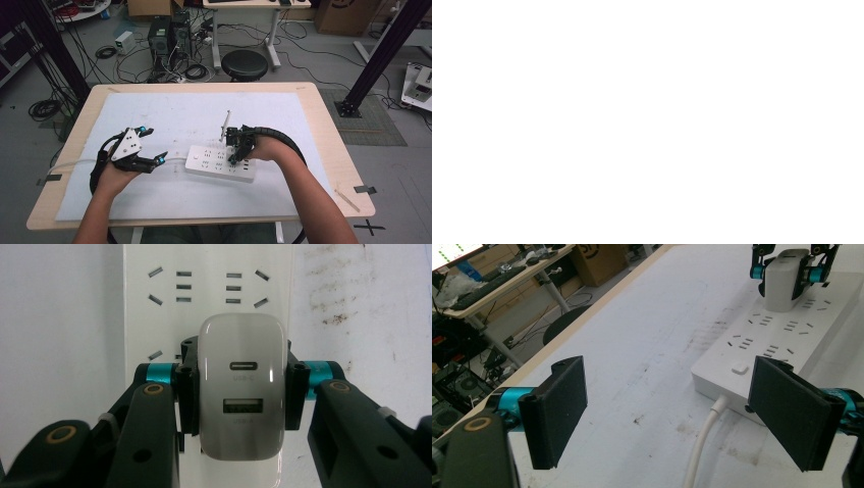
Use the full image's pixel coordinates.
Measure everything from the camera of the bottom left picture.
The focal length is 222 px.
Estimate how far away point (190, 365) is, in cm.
7.9
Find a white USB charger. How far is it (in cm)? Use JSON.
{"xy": [241, 396], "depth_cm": 7.4}
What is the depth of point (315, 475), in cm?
15.4
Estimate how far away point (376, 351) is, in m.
0.146
